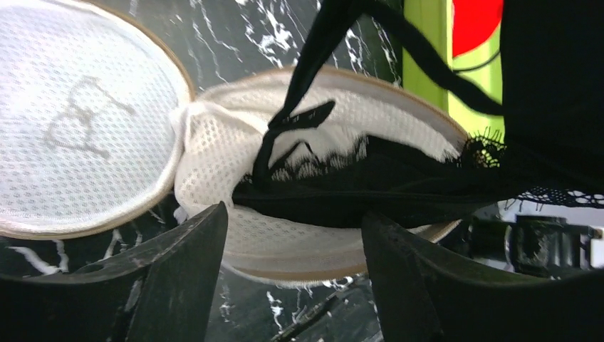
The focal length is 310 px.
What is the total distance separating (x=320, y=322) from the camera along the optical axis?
32.4 centimetres

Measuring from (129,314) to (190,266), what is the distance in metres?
0.035

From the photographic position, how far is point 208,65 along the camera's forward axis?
26.4 centimetres

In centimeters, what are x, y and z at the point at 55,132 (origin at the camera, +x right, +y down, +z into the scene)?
(-15.9, -2.7, 20.0)

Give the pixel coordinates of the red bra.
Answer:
(473, 21)

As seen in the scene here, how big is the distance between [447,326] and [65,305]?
0.228 feet

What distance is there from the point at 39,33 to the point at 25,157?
8.2cm

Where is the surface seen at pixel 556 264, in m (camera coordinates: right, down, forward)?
(0.316, 0.110, 0.369)

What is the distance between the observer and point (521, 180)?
0.119 m

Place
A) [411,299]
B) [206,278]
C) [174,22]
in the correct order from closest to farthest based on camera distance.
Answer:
[411,299] → [206,278] → [174,22]

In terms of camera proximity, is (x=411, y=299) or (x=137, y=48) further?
(x=137, y=48)

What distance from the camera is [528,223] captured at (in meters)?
0.401

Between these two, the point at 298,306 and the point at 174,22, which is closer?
the point at 174,22

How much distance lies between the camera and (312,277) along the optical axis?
0.503 feet

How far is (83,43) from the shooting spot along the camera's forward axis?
21.1 cm

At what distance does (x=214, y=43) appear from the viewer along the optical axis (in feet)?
0.877

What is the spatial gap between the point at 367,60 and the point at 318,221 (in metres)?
0.292

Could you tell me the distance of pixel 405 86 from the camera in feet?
1.313
